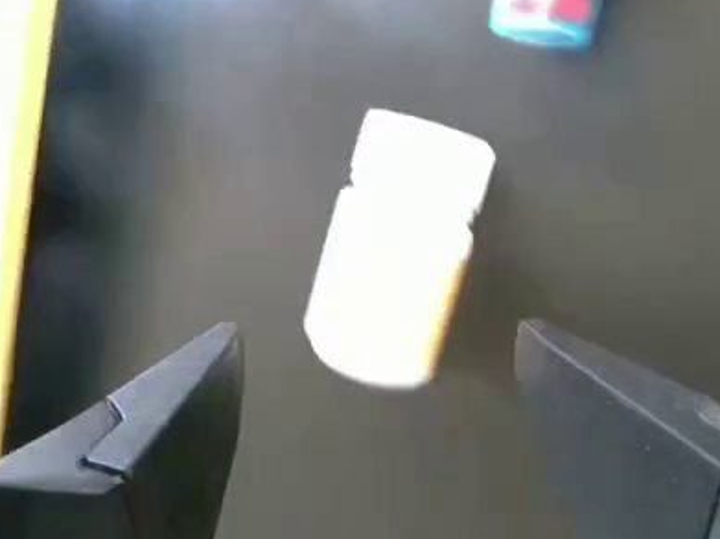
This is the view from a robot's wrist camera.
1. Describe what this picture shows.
A bright white bottle lies on a dark surface between two dark gripper fingers, with a yellow-edged object at the left and part of a blue and red object at the top right.
2. Is pixel (x=148, y=148) at less than 0.6 metres from the camera? Format: JSON
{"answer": true}
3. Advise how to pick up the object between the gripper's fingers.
Grip its sides gently.
4. Of pixel (x=610, y=230) and pixel (x=157, y=183), is the latter farther from the camera? Format: JSON
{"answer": true}
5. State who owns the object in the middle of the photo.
Can't tell from the photo.
6. how far behind pixel (x=107, y=435), depth-wise, is the white medicine bottle at (x=394, y=247)? Use m. Format: JSON
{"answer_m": 0.077}
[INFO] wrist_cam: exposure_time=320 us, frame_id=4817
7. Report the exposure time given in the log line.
The exposure time is 320 us.
